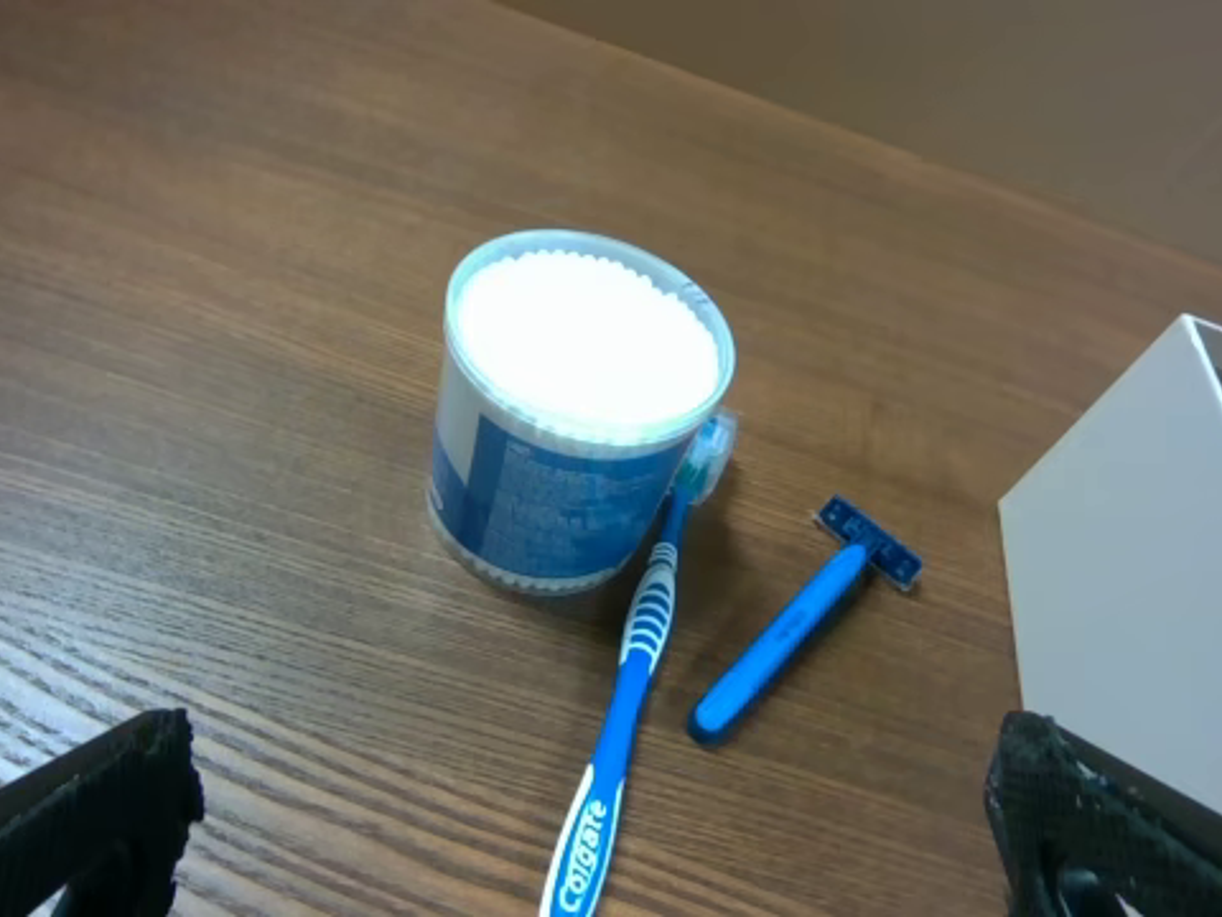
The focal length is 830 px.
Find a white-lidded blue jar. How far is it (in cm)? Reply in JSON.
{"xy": [553, 457], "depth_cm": 21.3}
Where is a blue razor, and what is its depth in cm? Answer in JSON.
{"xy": [877, 551], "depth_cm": 29.9}
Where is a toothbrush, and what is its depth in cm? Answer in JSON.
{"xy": [586, 839], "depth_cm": 21.4}
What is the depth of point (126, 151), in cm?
35.9
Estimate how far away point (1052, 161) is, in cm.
54.3
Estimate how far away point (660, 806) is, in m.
0.228
